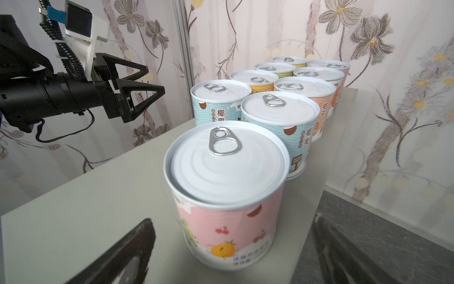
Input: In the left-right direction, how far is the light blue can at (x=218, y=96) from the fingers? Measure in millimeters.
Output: 15 millimeters left
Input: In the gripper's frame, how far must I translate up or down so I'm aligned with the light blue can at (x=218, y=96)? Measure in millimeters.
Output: 42 millimeters up
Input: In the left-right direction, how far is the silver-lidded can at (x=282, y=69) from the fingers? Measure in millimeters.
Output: 93 millimeters right
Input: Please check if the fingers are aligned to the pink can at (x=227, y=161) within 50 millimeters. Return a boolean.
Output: true
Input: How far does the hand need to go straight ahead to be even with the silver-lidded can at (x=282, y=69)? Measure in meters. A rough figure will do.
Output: 0.25 meters
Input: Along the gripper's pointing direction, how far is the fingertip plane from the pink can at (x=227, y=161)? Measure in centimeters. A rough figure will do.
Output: 2 centimeters
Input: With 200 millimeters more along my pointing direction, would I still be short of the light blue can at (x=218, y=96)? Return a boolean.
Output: false
